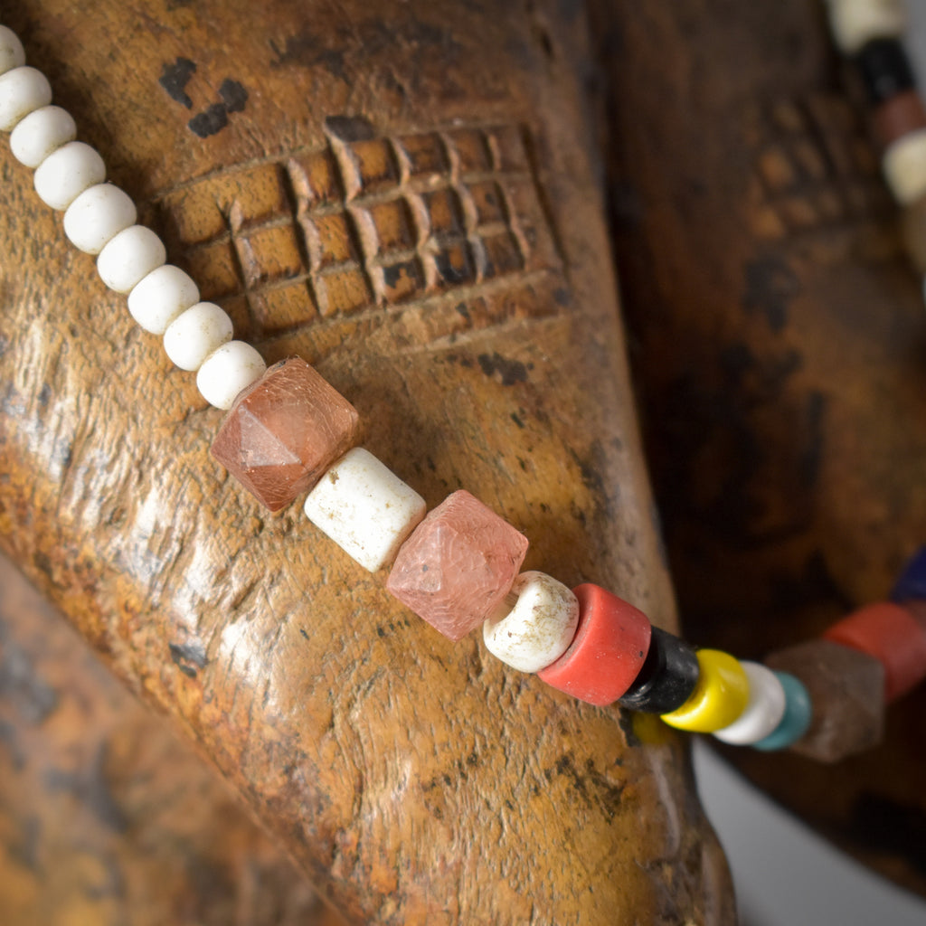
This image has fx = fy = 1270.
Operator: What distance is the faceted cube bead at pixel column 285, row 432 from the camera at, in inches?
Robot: Estimated at 3.8 in.
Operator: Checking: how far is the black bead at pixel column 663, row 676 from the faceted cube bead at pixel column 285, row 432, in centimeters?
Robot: Around 3.6 cm.
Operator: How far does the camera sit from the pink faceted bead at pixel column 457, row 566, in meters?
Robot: Looks like 0.096 m.
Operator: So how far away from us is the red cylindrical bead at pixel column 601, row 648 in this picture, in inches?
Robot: Approximately 3.9 in.
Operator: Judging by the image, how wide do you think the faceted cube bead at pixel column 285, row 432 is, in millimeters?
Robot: It's about 10 mm across.
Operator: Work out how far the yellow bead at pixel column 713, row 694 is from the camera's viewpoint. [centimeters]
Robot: Depth: 10.5 cm.
